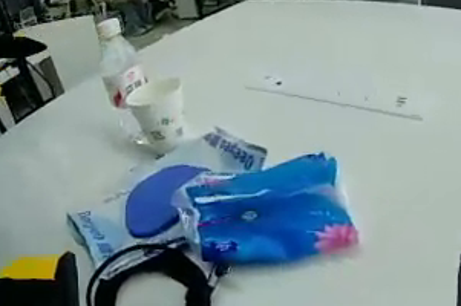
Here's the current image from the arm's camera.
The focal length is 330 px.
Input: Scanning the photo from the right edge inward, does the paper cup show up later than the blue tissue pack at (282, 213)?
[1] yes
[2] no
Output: [1]
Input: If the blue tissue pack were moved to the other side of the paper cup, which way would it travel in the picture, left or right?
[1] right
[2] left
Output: [2]
